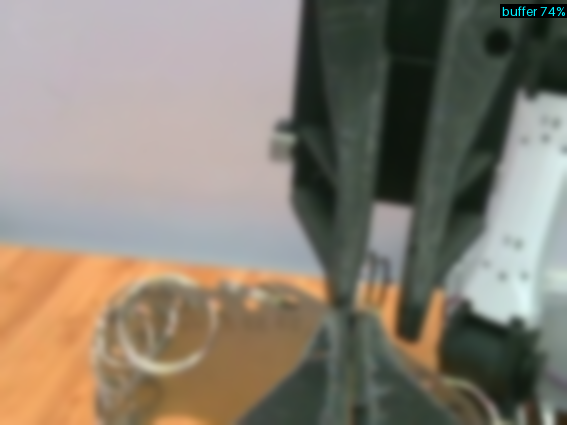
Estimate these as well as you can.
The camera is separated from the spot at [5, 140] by 99.2 centimeters.
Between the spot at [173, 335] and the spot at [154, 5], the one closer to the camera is the spot at [173, 335].
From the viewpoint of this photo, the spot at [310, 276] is 97.6 centimeters away.
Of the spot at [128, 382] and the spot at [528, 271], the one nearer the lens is the spot at [128, 382].
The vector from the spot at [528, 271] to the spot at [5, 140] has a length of 75.7 centimeters.
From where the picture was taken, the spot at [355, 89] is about 17.6 centimeters away.
